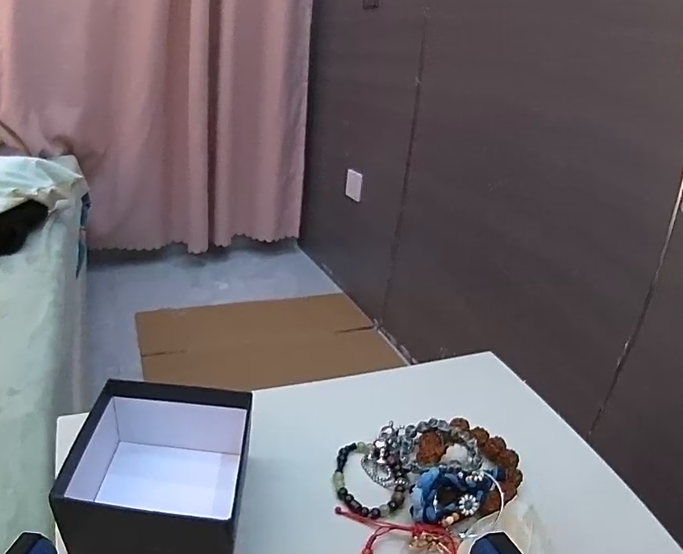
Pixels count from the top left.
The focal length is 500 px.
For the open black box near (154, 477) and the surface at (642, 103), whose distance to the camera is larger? I'd go with the surface at (642, 103).
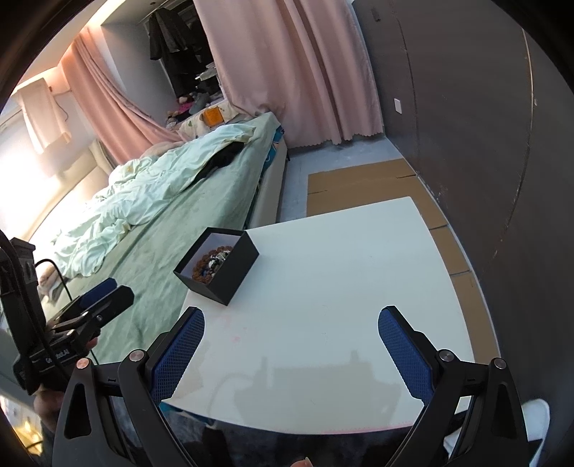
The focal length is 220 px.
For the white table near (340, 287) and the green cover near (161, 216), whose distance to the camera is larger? I'd go with the green cover.
